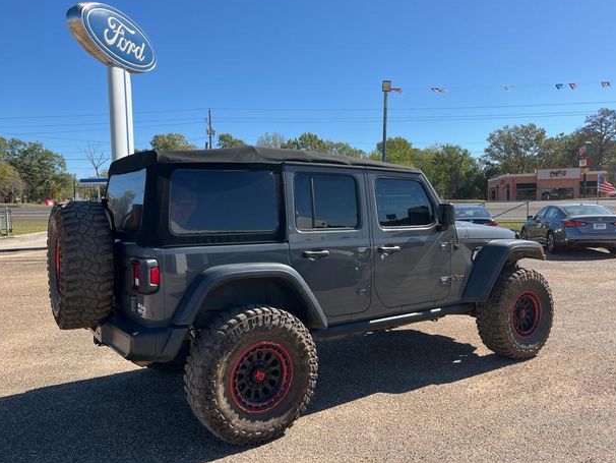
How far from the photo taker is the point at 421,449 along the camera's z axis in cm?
291

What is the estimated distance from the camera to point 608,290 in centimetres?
771

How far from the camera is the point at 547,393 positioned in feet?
12.2

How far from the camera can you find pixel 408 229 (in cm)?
393

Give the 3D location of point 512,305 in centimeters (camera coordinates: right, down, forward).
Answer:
(199, 72, 440)

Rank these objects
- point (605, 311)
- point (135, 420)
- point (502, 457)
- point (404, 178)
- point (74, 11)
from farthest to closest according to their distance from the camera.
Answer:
point (74, 11)
point (605, 311)
point (404, 178)
point (135, 420)
point (502, 457)

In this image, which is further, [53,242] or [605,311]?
[605,311]

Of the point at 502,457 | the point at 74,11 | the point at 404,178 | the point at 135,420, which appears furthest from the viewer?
the point at 74,11

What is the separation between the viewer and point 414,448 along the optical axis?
115 inches

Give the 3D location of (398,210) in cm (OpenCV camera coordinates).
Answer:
(80, -19, 398)

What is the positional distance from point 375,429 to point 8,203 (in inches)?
3665

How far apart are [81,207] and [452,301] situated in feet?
10.8

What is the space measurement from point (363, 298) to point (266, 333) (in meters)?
0.96

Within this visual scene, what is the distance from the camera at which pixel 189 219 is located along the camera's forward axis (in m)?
2.97

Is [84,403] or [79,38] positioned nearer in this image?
[84,403]

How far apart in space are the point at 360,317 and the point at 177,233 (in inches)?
64.5

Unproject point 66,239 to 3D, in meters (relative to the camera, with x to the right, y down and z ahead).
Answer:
(-1.57, 0.05, 2.93)

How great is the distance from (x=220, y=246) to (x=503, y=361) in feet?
10.4

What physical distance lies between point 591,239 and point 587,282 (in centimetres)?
367

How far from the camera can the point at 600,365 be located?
14.2ft

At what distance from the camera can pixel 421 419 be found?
10.9 ft

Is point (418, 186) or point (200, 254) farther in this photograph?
point (418, 186)

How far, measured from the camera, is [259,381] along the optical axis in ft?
10.1
